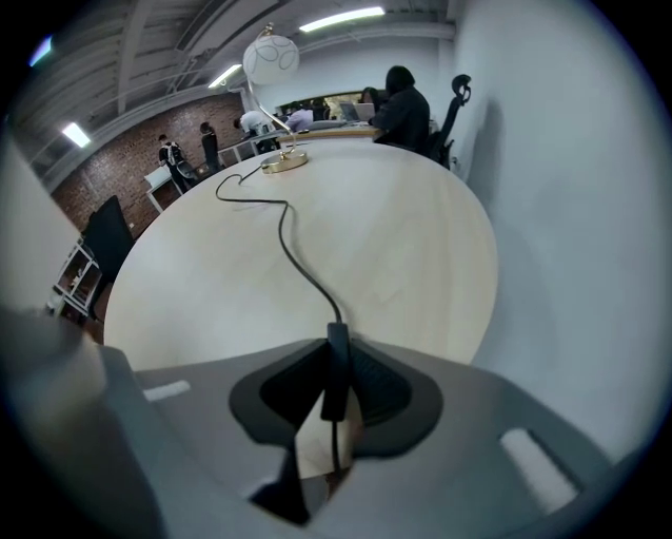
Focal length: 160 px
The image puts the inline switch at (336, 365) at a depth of 4 in.
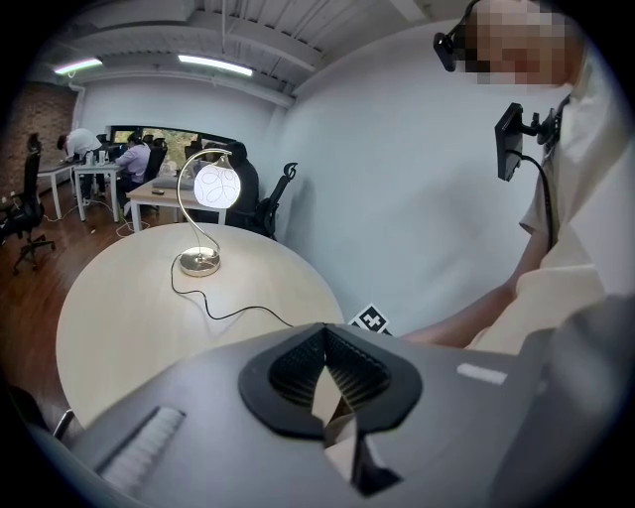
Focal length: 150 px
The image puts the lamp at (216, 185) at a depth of 13 in.
